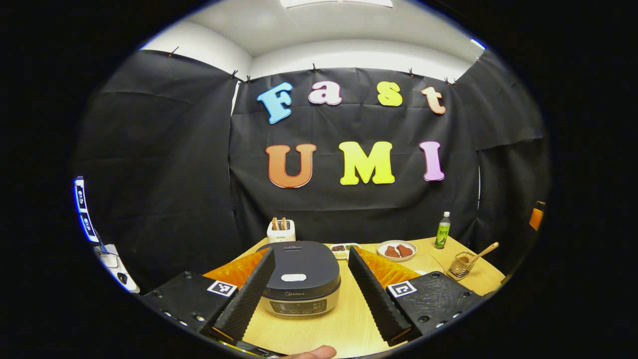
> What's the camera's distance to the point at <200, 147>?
75.3 cm from the camera.
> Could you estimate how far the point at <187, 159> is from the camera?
That's 67.9 cm.
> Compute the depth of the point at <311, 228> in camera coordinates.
The camera is 95.1 cm from the point at <311, 228>.
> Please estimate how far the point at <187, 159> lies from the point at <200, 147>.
Looks like 12.3 cm.
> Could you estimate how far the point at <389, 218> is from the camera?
92.9 cm.
